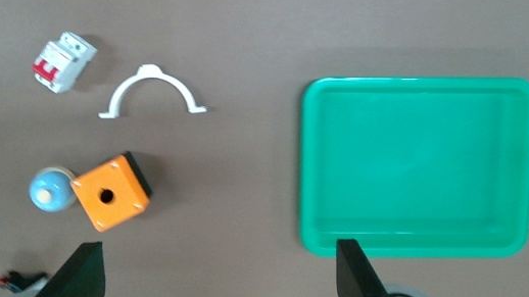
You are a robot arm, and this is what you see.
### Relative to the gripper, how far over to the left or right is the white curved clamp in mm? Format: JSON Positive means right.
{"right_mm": -129}

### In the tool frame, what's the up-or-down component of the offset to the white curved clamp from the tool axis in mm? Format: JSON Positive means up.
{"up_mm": 58}

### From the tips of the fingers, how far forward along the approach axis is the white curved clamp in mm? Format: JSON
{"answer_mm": 411}

